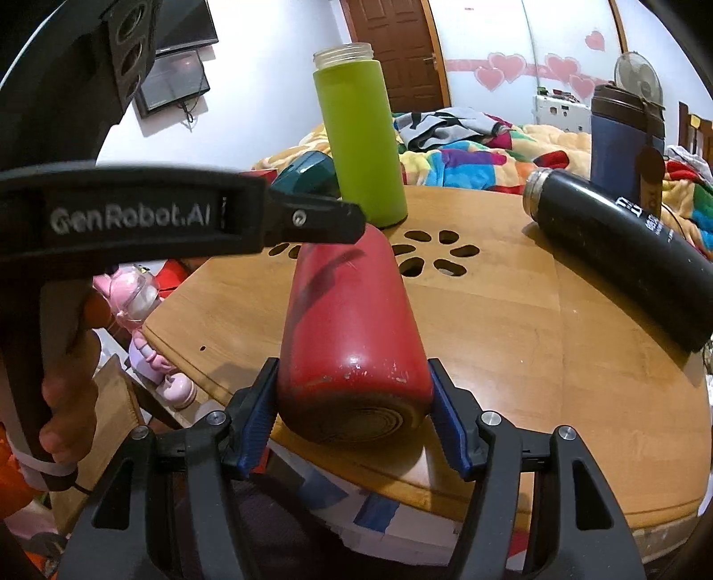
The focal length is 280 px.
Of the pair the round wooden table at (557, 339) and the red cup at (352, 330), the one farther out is the round wooden table.
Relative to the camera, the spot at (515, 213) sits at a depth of 24.4 cm.
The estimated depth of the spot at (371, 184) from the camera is 23.2 cm.
